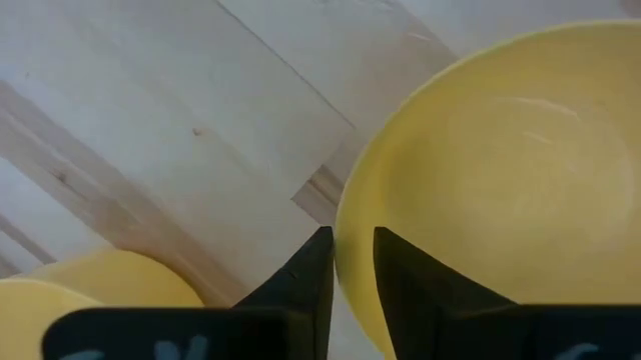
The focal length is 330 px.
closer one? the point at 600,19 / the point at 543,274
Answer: The point at 600,19.
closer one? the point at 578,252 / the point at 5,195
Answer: The point at 578,252.
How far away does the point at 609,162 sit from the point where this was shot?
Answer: 113 millimeters.
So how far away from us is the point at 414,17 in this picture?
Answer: 112 millimeters.
